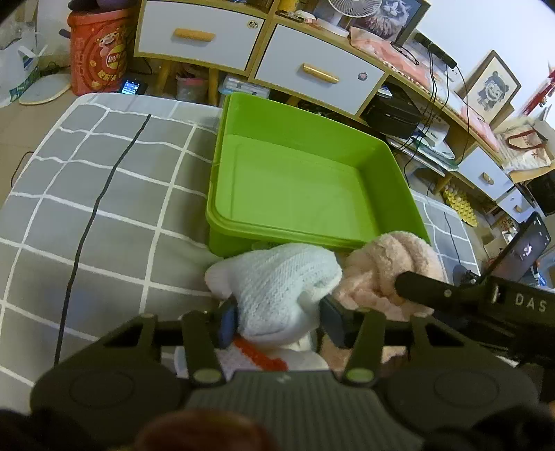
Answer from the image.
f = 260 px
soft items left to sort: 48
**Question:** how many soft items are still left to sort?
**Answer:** there are 48 soft items left to sort.

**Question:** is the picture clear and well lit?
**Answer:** it's bright and mostly sharp, though the dark gripper parts along the bottom edge look blurry.

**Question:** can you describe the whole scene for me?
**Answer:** a black gripper is reaching over a grey cloth with a white grid pattern, with soft white and beige items in front of an open green bin. behind it there's a desk with white drawers, a small fan, framed pictures and some cables. part of another black robot arm shows on the right.

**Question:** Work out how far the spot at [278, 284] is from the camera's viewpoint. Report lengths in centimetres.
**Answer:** 12.9 cm

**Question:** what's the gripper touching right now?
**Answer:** a soft white fabric item

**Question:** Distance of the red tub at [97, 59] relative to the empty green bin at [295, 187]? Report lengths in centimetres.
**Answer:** 89.5 cm

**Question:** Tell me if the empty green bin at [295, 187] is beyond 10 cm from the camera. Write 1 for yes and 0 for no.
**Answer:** 1

